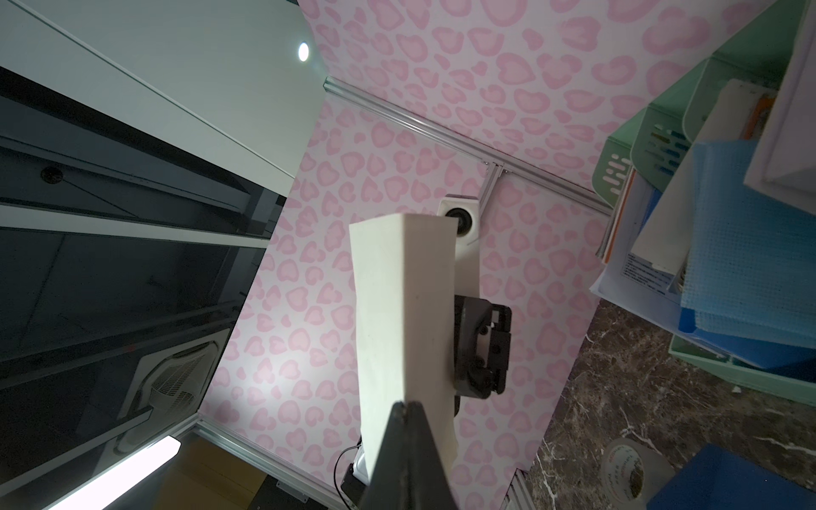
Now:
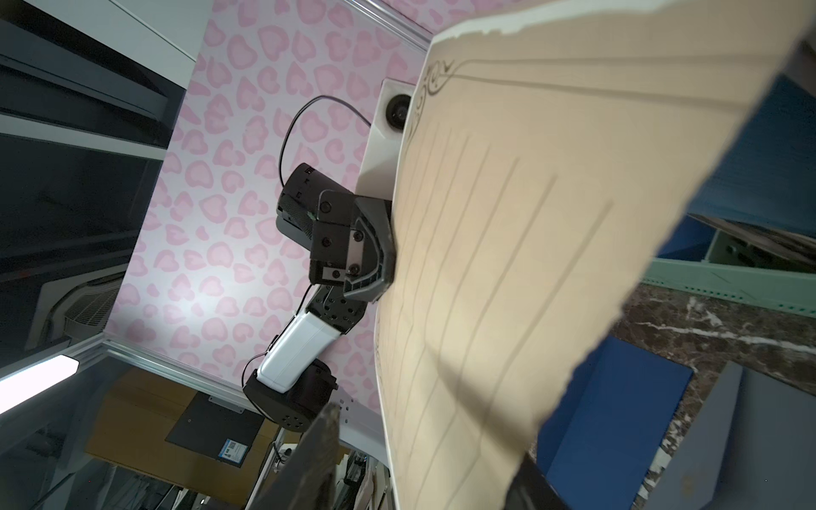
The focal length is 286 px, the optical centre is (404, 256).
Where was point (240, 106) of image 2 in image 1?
[323, 213]
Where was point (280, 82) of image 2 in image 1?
[356, 192]
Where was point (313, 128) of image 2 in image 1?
hidden
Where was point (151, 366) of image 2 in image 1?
[230, 446]
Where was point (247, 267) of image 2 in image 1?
[321, 352]
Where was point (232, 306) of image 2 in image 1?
[306, 389]
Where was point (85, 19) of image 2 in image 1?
[204, 149]
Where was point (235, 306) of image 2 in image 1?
[309, 389]
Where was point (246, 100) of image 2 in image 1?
[328, 209]
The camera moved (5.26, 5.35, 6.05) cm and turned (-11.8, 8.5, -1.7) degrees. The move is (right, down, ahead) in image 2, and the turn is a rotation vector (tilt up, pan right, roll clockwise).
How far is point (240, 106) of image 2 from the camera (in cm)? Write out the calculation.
Same point in image 1: (323, 213)
Lens distortion: small, but non-square pixels can throw off triangulation
Depth ≈ 72.4 cm
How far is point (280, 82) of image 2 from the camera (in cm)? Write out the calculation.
Same point in image 1: (356, 192)
Lens distortion: small, but non-square pixels can throw off triangulation
Depth ≈ 72.0 cm
